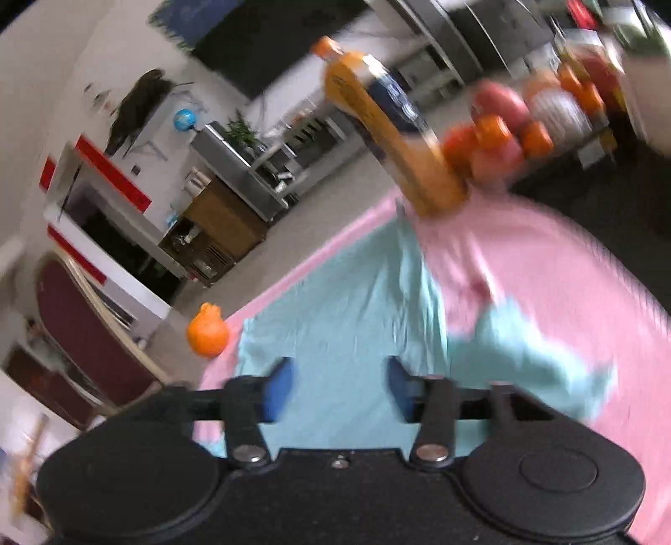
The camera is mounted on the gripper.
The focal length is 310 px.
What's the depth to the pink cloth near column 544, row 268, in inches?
10.3 inches
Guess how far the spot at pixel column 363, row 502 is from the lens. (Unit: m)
0.044 meters
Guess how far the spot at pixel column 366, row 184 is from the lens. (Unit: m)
1.740 meters
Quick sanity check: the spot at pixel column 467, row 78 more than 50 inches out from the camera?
Yes
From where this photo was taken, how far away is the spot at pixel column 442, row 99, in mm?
1872 millimeters
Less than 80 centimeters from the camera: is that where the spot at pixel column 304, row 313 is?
Yes
